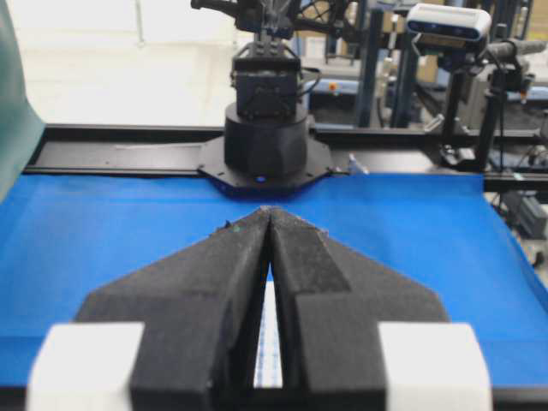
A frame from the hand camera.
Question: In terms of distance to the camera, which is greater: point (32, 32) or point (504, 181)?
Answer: point (32, 32)

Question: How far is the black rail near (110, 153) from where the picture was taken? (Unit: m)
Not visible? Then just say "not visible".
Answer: 0.806 m

